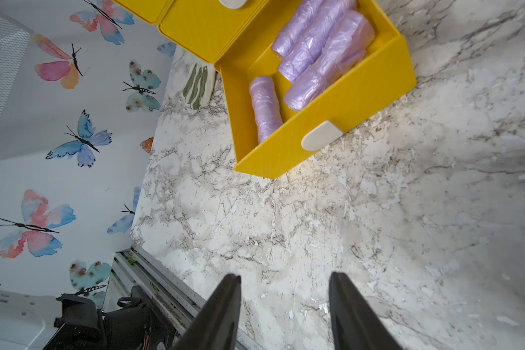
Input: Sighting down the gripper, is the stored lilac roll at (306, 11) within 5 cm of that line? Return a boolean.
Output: false
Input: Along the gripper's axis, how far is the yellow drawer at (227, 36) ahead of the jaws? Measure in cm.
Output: about 24.1 cm
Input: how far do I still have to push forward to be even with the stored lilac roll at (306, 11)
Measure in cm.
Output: about 24.0 cm
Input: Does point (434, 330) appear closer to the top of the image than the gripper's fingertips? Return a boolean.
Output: false
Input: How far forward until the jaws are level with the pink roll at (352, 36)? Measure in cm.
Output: about 17.6 cm
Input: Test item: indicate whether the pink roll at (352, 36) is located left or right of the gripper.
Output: right
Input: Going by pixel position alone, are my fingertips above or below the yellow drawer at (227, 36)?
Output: below
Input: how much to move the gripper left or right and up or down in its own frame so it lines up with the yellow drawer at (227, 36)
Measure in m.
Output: 0.066 m to the left and 0.103 m up
